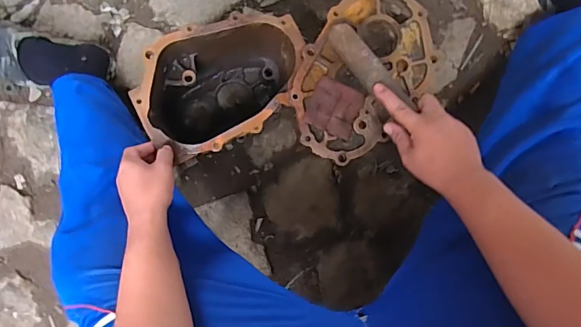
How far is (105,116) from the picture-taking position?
0.746 meters

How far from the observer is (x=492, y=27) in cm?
91.5

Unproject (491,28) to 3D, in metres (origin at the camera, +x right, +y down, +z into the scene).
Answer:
(0.412, -0.276, 0.916)

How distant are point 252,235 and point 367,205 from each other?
0.787 feet

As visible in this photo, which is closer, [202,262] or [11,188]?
[202,262]

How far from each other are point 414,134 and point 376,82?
9.4 cm

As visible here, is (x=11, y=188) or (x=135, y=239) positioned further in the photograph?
(x=11, y=188)

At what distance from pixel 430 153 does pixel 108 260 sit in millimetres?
440

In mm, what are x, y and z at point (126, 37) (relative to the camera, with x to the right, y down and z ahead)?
(-361, -276, 947)

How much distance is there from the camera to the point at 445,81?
884 mm

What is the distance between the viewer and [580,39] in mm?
762

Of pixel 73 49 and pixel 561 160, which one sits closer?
pixel 561 160

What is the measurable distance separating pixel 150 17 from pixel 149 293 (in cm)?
68.4

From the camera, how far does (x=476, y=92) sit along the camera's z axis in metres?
0.897

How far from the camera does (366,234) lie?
33.94 inches

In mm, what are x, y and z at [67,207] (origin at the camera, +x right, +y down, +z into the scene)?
(-338, 66, 639)

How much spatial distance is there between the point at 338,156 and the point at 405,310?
0.807 feet

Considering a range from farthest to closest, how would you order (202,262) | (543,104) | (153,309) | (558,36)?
(558,36), (543,104), (202,262), (153,309)

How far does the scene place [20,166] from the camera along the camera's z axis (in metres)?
0.918

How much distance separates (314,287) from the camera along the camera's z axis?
2.799 feet

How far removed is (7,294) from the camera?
881 mm

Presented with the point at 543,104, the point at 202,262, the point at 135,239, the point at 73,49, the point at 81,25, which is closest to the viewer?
the point at 135,239

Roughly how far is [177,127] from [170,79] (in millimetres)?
143
